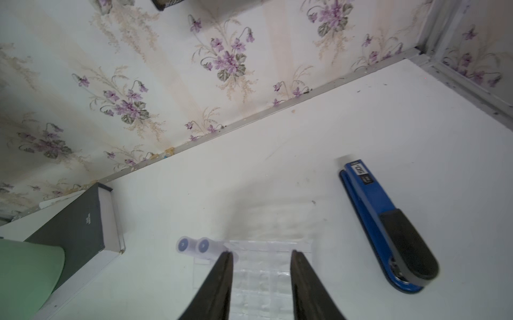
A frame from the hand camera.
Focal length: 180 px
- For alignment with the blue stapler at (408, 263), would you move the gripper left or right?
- Right.
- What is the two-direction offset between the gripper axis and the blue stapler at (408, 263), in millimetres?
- 146 millimetres to the right and 76 millimetres down.
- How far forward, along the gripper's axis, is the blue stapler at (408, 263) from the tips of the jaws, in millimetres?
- 53 millimetres.
